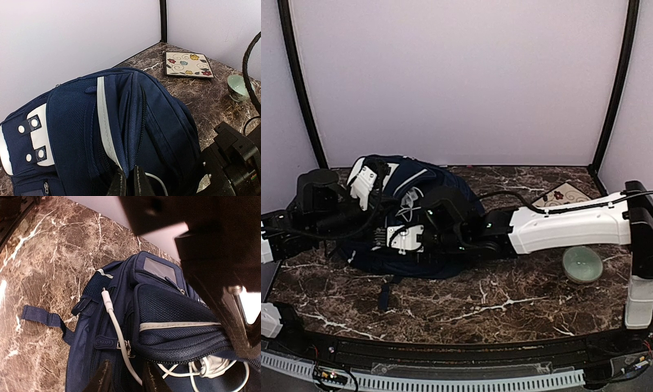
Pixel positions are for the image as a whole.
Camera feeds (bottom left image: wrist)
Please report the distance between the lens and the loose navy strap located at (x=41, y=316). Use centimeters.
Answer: ~20.3 centimeters
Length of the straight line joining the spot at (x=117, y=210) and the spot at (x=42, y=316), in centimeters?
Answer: ~41.3 centimeters
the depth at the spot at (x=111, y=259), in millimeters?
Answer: ~363 millimeters
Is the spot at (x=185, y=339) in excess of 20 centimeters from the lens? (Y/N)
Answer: N
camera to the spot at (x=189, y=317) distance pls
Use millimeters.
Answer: ~92 millimeters
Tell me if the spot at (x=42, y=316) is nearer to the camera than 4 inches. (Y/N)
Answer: N
